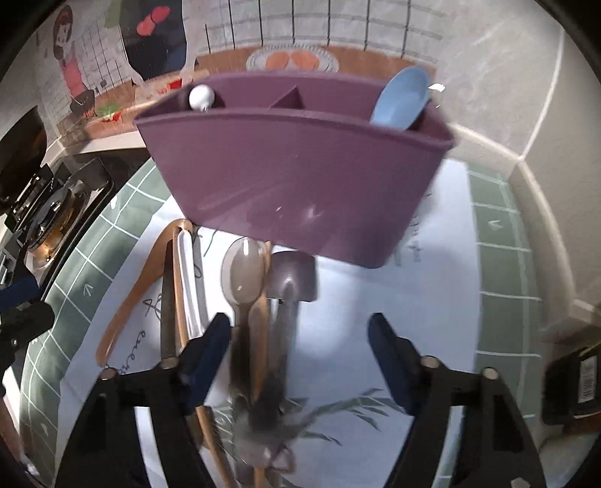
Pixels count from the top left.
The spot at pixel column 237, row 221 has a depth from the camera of 0.162 metres.
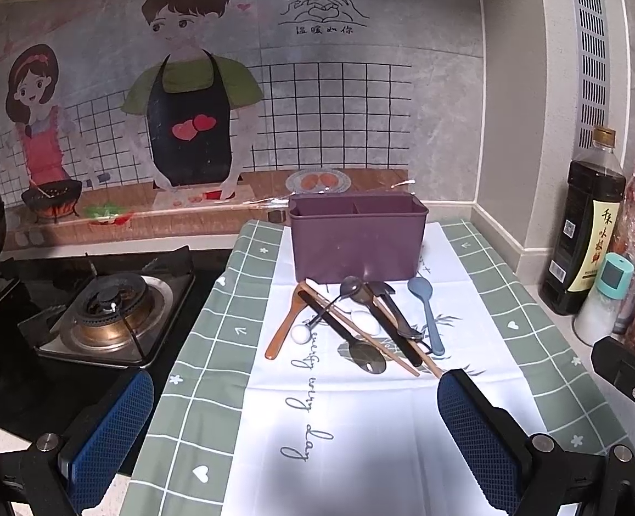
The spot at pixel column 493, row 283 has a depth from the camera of 0.454 metres.
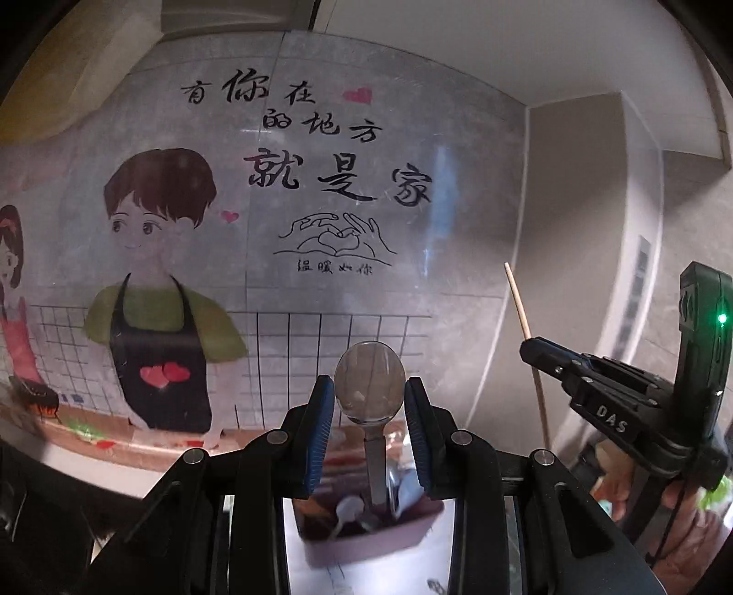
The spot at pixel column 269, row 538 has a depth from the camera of 0.043 metres.
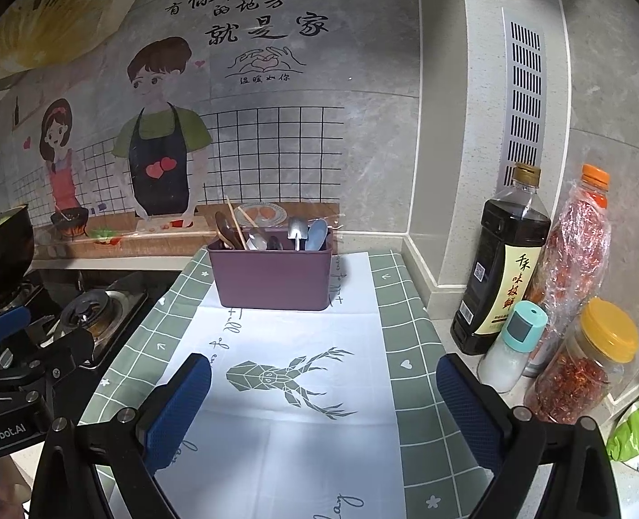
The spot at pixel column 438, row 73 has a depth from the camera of 0.343 metres.
